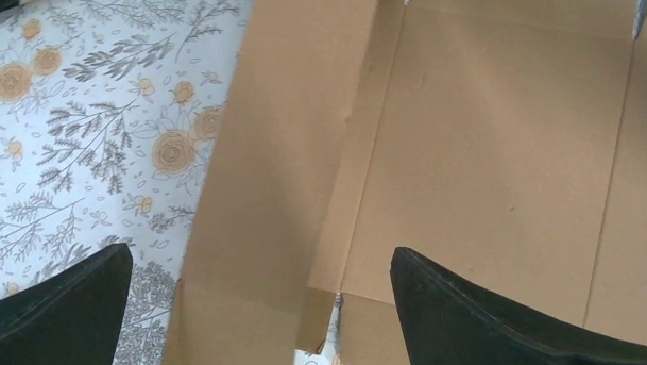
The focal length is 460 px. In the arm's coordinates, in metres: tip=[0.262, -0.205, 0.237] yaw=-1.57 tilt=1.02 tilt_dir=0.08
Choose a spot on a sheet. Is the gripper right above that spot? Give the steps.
Sheet: at (15, 134)
Spot straight below the gripper: (278, 258)
Error right in the image ≈ -0.270 m
Error up in the image ≈ 0.119 m
Image right, in the arm's axes = (cos(yaw), sin(yaw)) = (cos(-1.57), sin(-1.57)) = (0.001, -1.000)
Image up, in the arm's axes = (-sin(yaw), cos(yaw)) = (1.000, 0.001)
Move = error right * image right + error up * image up = -0.270 * (0.001, -1.000) + 0.119 * (1.000, 0.001) = (0.119, 0.270) m
Goal = tip + move = (0.262, -0.205) + (0.119, 0.270) = (0.381, 0.065) m
Length of the move = sqrt(0.119^2 + 0.270^2) = 0.295 m
Lined up (within 0.02 m)? 0.295 >= 0.02, so no
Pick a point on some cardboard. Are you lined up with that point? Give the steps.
Cardboard: at (463, 125)
Spot straight below the gripper: (278, 258)
Error right in the image ≈ 0.133 m
Error up in the image ≈ 0.110 m
Image right, in the arm's axes = (cos(yaw), sin(yaw)) = (cos(-1.57), sin(-1.57)) = (0.001, -1.000)
Image up, in the arm's axes = (-sin(yaw), cos(yaw)) = (1.000, 0.001)
Move = error right * image right + error up * image up = 0.133 * (0.001, -1.000) + 0.110 * (1.000, 0.001) = (0.110, -0.133) m
Goal = tip + move = (0.262, -0.205) + (0.110, -0.133) = (0.372, -0.338) m
Length of the move = sqrt(0.110^2 + (-0.133)^2) = 0.173 m
Lined up (within 0.02 m)? 0.173 >= 0.02, so no
